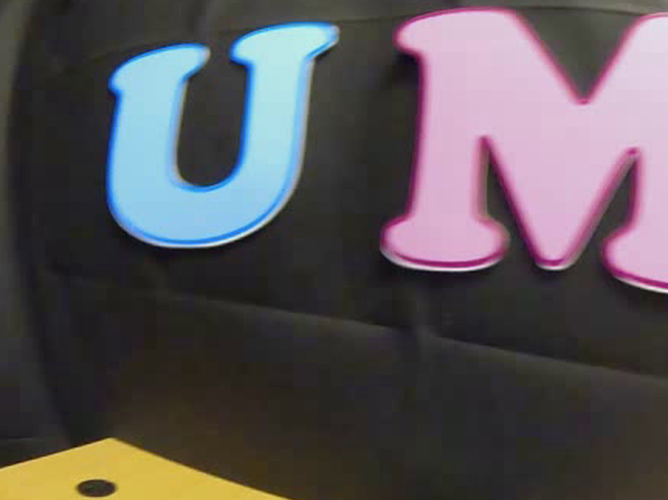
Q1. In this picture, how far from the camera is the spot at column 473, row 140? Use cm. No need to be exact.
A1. Roughly 43 centimetres from the viewpoint.

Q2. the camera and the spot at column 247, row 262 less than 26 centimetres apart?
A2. No

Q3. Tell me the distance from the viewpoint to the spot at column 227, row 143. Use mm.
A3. Around 541 millimetres.

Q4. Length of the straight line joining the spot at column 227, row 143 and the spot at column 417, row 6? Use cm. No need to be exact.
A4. 27 centimetres

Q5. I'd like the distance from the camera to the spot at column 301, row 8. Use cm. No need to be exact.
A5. That's 53 centimetres.

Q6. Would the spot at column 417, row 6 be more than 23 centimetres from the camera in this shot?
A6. Yes

